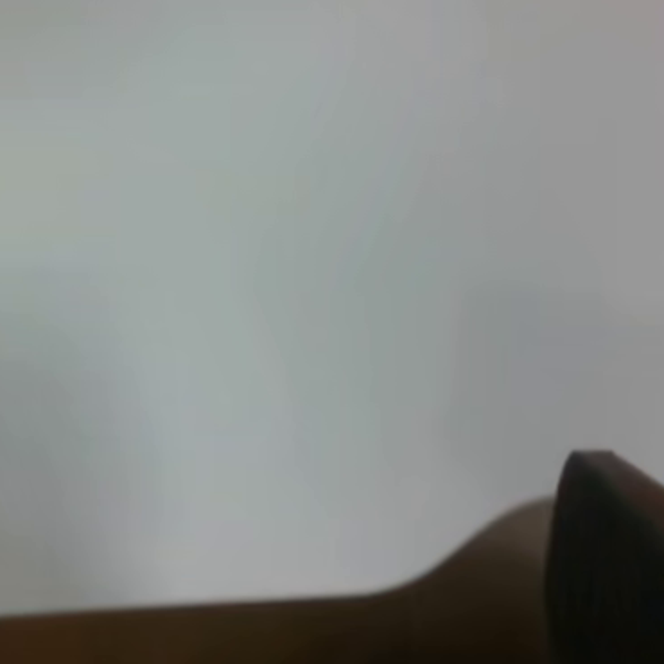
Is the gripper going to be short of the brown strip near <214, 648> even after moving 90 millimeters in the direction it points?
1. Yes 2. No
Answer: 1. Yes
